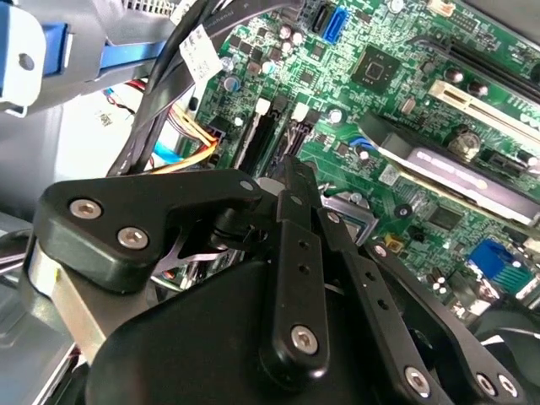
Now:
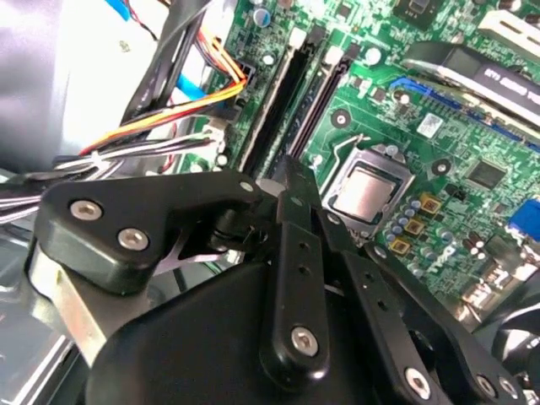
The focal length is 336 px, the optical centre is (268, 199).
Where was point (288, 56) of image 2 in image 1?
[254, 122]
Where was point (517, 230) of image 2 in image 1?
[476, 266]
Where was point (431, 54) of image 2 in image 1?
[375, 133]
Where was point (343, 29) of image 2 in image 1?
[307, 93]
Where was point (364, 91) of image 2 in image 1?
[329, 146]
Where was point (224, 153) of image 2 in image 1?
hidden
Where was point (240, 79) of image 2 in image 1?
[212, 143]
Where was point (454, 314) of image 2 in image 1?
hidden
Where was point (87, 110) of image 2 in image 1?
[76, 158]
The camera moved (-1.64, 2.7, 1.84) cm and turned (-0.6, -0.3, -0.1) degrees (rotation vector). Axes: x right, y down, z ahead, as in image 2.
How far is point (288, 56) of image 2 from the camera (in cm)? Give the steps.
In image 1: (254, 122)
Lens distortion: small
Without the rotation = (254, 122) rotated by (0.6, 0.3, 0.1) degrees = (256, 118)
Shift in y = 118 - 56 = 62 px
Pixels from centre = 118 - 199 = -81 px
Depth = (focal length * move down - pixels from centre * move ahead) / shift = (336 * 2.7 - (-81) * 1.84) / 62 = (907.2 - (-149.04)) / 62 = 1056.24 / 62 = 17.0 cm
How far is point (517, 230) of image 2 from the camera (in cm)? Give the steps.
In image 1: (476, 266)
Lens distortion: small
Without the rotation = (476, 266) rotated by (0.6, 0.3, 0.1) degrees = (478, 263)
Shift in x = 478 - 517 = -39 px
Pixels from centre = 478 - 268 = 210 px
Depth = (focal length * move right - pixels from centre * move ahead) / shift = (336 * (-1.64) - 210 * 1.84) / (-39) = (-551.04 - 386.4) / (-39) = -937.44 / (-39) = 24.0 cm
